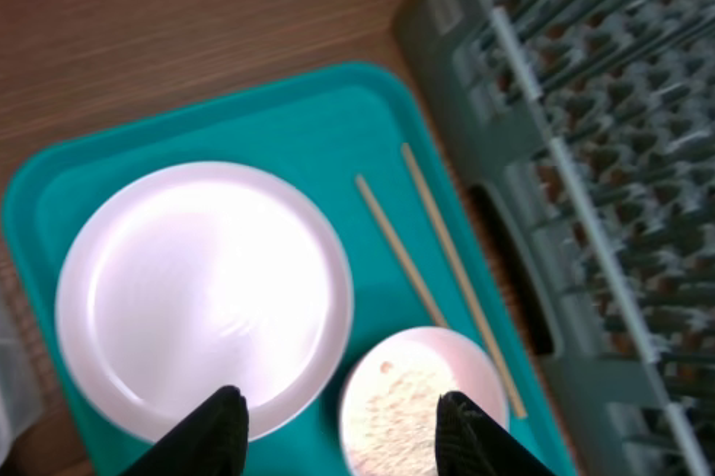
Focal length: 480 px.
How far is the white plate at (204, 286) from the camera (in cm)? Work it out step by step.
Physical span ≈ 18.6 cm
Edges: (57, 303), (352, 298)
Span in the image = √((352 - 57)² + (303 - 298)²) = 295 px
Distance = focal length × physical span / span in the image = 480 × 18.6 / 295 = 30.3 cm
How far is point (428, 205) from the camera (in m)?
0.384
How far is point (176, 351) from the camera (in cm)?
31.2
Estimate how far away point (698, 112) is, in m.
0.465
